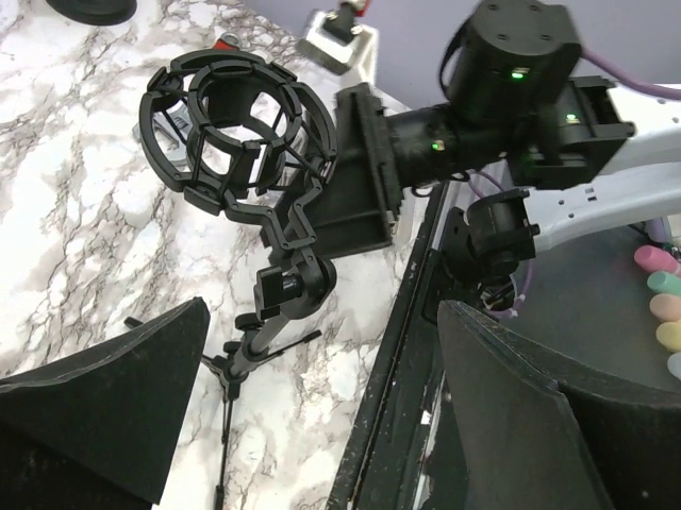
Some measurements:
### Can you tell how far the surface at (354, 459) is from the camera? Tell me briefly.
440 millimeters from the camera.

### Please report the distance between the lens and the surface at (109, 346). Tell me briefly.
Its depth is about 99 millimeters.

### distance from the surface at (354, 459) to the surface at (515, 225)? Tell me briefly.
About 310 millimeters apart.

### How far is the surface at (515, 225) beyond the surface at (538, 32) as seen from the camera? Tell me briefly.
About 221 millimeters.

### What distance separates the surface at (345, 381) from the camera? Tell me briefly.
About 471 millimeters.

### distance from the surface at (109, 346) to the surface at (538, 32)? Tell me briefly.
Estimated: 273 millimeters.

